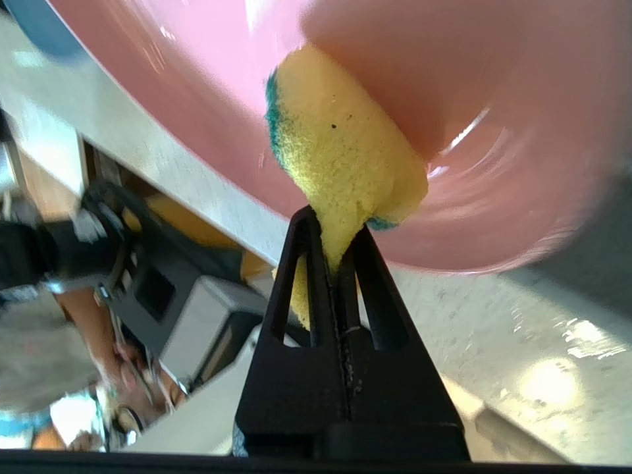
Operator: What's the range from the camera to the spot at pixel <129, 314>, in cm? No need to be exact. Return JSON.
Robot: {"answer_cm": 54}
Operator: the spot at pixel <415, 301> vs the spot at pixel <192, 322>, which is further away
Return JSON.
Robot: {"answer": "spot at pixel <192, 322>"}
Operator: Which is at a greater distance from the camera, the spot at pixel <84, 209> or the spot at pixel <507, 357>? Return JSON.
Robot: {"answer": "spot at pixel <84, 209>"}
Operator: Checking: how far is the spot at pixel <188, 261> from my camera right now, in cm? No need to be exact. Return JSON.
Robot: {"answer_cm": 48}
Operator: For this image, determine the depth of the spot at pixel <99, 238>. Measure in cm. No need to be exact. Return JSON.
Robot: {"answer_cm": 48}
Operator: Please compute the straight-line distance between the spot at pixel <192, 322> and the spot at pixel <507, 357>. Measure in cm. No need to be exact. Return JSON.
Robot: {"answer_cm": 34}
